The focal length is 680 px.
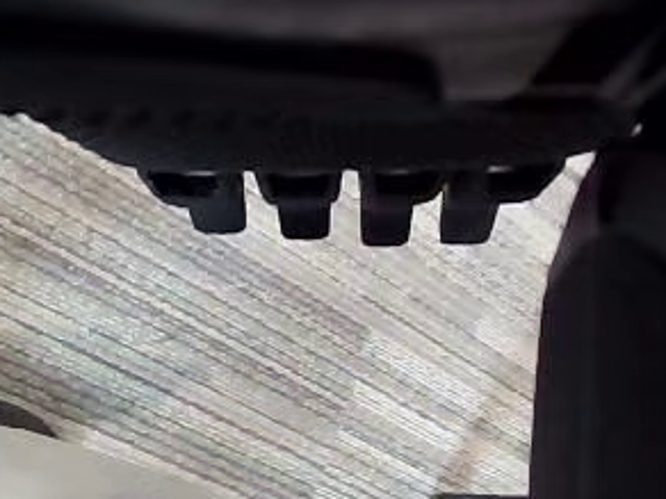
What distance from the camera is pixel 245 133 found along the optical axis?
6.7 centimetres

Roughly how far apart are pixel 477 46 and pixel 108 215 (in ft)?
1.40

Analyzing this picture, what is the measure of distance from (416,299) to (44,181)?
0.28 meters

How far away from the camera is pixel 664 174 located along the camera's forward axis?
0.156 ft

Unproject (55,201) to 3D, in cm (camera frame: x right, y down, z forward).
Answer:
(-17.3, -2.9, 43.3)

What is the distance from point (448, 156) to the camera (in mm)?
70

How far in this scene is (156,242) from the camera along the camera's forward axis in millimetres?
457

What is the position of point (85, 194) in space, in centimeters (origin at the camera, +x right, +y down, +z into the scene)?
(-15.8, -3.4, 44.2)

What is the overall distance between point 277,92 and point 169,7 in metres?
0.01

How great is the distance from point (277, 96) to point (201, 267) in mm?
420

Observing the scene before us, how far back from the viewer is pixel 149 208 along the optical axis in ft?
1.51

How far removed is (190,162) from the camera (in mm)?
78

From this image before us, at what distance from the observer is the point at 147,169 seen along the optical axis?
8.4 centimetres

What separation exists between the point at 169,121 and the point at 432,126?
0.079 feet

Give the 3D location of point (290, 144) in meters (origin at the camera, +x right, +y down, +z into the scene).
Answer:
(-0.004, -0.010, 0.069)

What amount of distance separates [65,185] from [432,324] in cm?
29.1

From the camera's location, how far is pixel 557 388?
0.06 meters

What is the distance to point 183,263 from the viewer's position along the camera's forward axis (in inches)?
18.22
